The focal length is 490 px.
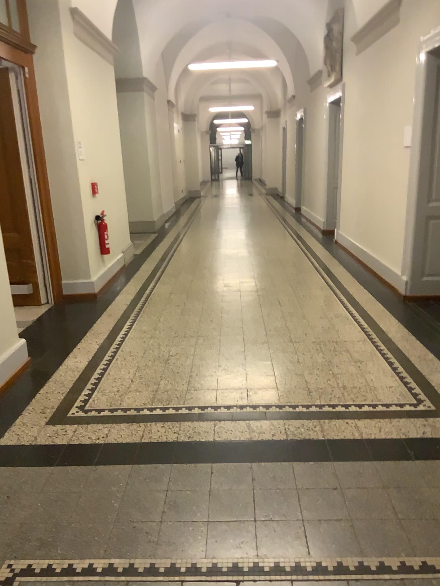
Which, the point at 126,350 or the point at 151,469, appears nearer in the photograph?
the point at 151,469

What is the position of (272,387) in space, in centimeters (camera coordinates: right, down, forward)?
(36, 67, 325)

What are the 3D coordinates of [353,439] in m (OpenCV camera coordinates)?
(0.72, 0.83, 2.62)

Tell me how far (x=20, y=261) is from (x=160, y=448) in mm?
2081

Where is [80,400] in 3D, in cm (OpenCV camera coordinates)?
(-90, 74, 315)

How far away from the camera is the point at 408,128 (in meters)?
4.63

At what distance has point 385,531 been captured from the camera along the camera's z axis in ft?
6.47

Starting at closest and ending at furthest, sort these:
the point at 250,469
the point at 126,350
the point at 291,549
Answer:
1. the point at 291,549
2. the point at 250,469
3. the point at 126,350

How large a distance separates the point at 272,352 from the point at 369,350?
2.47 ft

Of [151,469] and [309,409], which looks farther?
[309,409]

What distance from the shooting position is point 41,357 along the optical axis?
380 centimetres

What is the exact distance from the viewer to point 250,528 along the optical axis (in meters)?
2.01

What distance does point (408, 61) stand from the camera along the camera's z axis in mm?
4703

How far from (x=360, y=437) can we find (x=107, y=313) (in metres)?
2.96

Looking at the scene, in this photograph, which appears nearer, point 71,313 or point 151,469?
point 151,469

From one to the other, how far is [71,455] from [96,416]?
410 mm

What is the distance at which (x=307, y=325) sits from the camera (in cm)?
439

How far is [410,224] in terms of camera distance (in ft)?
15.0

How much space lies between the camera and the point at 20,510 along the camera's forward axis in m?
2.16

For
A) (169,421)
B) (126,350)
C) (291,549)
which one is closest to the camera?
(291,549)

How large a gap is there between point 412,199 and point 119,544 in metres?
3.87

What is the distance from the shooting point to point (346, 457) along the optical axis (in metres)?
2.48

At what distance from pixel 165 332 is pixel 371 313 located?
194 centimetres
